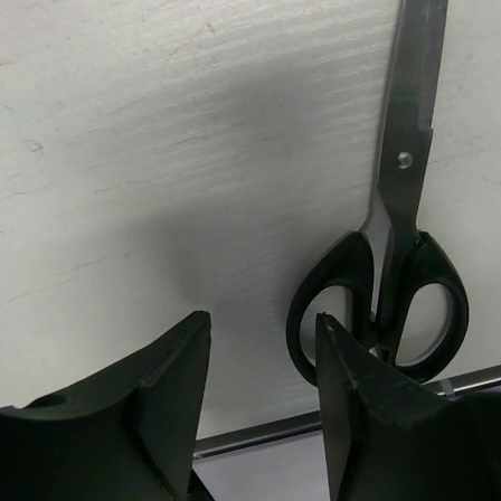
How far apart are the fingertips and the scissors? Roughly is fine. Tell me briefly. Distance is 54mm.
